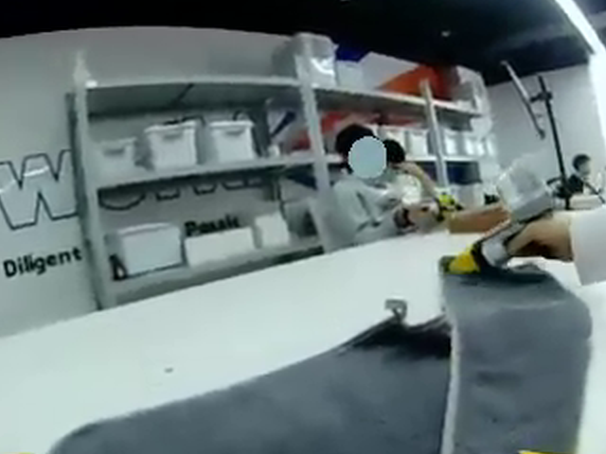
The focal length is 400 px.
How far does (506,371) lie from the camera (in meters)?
0.252

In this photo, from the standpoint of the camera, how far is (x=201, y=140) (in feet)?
7.787

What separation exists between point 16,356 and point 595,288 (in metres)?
0.922

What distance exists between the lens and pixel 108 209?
2436 millimetres

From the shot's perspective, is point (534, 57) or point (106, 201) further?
point (534, 57)

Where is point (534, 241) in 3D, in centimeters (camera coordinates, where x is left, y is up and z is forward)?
(-29.8, -0.8, 45.6)

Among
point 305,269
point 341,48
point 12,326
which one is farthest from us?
point 341,48

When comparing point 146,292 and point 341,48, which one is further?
point 341,48

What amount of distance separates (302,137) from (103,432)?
10.695 ft

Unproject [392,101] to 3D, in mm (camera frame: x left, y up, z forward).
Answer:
(-816, 1151, 3462)

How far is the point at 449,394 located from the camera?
242 mm

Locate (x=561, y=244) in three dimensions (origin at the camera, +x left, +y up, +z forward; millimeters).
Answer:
(-328, -11, 433)

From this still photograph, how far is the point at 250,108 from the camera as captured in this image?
10.466ft

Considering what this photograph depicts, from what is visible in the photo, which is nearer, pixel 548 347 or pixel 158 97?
pixel 548 347

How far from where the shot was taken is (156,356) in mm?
465

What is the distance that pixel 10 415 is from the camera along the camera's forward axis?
30.2 cm

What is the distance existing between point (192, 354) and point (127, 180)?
5.696 feet

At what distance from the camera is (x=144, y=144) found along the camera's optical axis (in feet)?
6.928

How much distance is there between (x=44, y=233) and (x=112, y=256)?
51.8 cm

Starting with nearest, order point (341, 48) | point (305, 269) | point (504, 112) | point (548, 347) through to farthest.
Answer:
point (548, 347)
point (305, 269)
point (341, 48)
point (504, 112)

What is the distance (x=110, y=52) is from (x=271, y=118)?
4.602 ft

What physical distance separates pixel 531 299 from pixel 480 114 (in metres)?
4.821

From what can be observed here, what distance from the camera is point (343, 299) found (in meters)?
0.633
